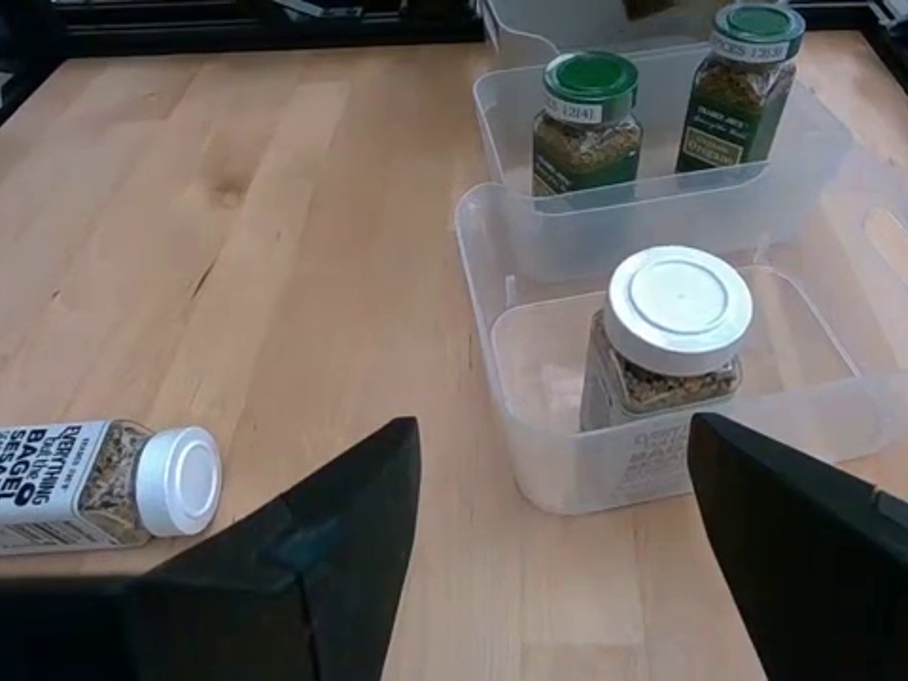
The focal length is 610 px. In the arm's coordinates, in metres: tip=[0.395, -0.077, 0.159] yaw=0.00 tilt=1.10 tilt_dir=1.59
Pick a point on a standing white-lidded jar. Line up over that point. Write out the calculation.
Standing white-lidded jar: at (664, 350)
Where the gripper would land: below the picture
Offset right in the picture: about 0.035 m
Offset up in the picture: about 0.065 m
Picture right, in the arm's axes = (cos(yaw), sin(yaw)) = (cos(0.00), sin(0.00)) = (1.000, 0.000)
Picture up, in the arm's axes = (-sin(yaw), cos(yaw)) = (0.000, 1.000)
Move = offset right * picture right + offset up * picture up = 0.035 * (1.000, 0.000) + 0.065 * (0.000, 1.000) = (0.035, 0.065) m
Goal = tip + move = (0.395, -0.077) + (0.035, 0.065) = (0.430, -0.012) m
Length of the move = sqrt(0.035^2 + 0.065^2) = 0.074 m
Lined up before the move (within 0.02 m)? 0.074 >= 0.02, so no
